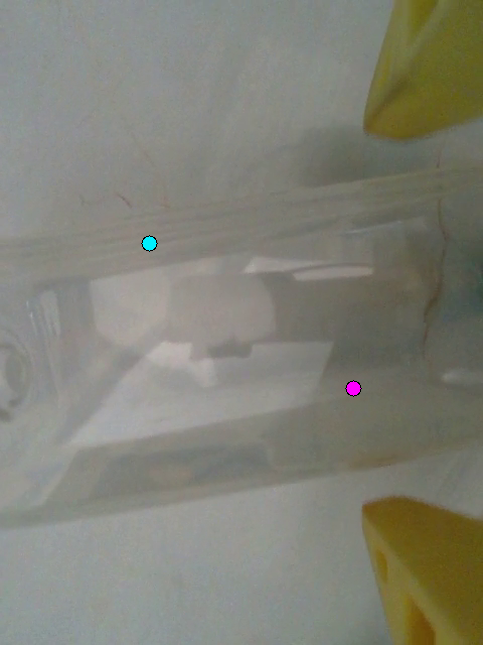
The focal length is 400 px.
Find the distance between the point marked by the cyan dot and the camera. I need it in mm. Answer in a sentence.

The point marked by the cyan dot sits 125 mm from the camera.

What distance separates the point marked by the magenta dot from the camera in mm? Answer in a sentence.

The point marked by the magenta dot is at a depth of 132 mm.

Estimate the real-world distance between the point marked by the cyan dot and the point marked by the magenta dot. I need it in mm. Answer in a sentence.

The point marked by the magenta dot lies at a distance from the point marked by the cyan dot of about 82 mm.

